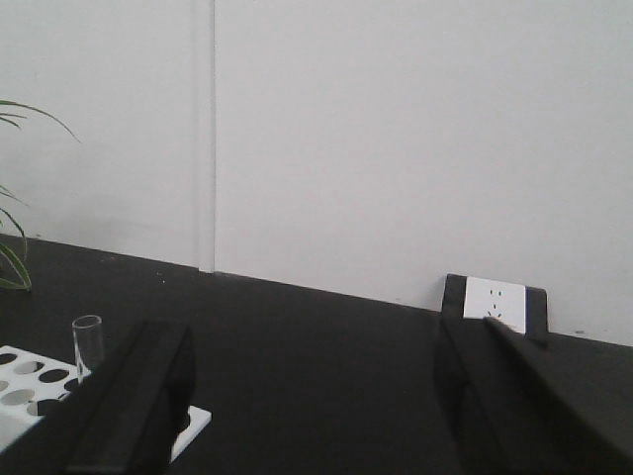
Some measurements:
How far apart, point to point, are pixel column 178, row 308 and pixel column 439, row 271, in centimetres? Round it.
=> 42 centimetres
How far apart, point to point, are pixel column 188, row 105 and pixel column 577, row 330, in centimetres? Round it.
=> 74 centimetres
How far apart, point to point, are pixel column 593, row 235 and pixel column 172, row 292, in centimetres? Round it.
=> 66 centimetres
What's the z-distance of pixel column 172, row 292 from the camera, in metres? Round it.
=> 0.82 metres
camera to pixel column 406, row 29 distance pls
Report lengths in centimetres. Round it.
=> 73 centimetres
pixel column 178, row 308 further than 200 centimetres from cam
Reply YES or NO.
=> NO
